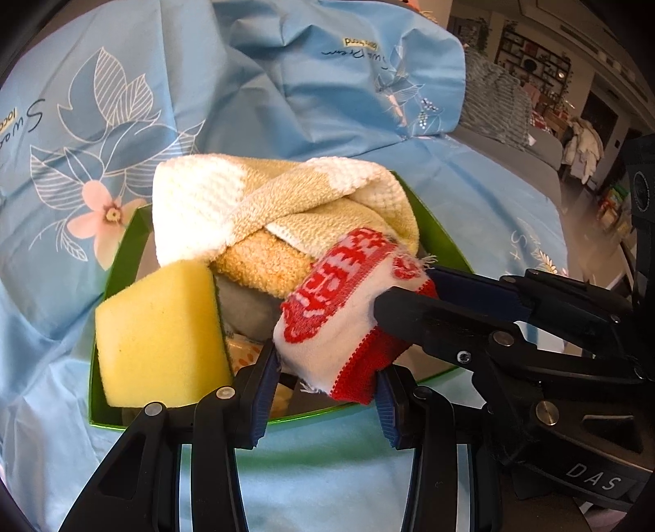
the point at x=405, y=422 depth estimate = 2.5in
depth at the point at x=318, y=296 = 3.7in
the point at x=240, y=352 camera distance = 5.1in
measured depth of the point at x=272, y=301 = 5.5in
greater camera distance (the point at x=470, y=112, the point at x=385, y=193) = the point at x=470, y=112
